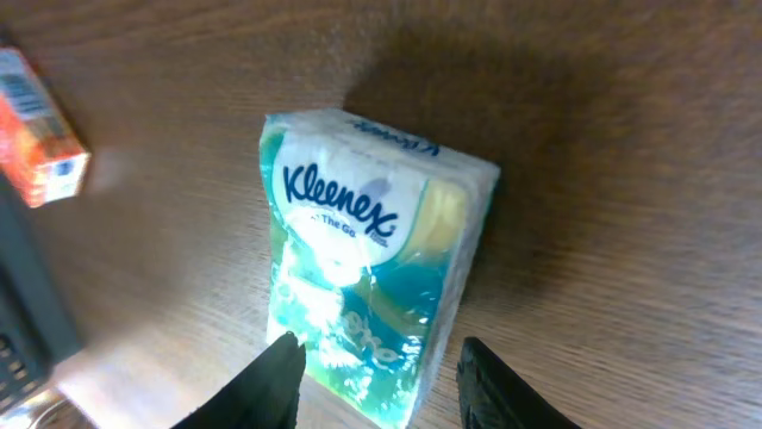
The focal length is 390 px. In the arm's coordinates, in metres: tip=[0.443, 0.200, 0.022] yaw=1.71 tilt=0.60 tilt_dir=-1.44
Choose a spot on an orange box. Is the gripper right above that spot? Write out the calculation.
Orange box: at (43, 154)
Going straight down, the gripper lands at: (376, 355)
Error right in the picture ≈ -0.221 m
Error up in the picture ≈ 0.015 m
Picture right, in the arm's axes = (cos(yaw), sin(yaw)) = (cos(1.71), sin(1.71)) = (-0.139, 0.990)
Picture up, in the arm's axes = (-sin(yaw), cos(yaw)) = (-0.990, -0.139)
Move = error right × picture right + error up × picture up = -0.221 × (-0.139, 0.990) + 0.015 × (-0.990, -0.139) = (0.016, -0.221) m
New position = tip + move = (0.443, 0.200) + (0.016, -0.221) = (0.459, -0.021) m
Length of the move = √(0.016² + (-0.221)²) = 0.222 m
Lined up (within 0.02 m)? 0.222 ≥ 0.02, so no
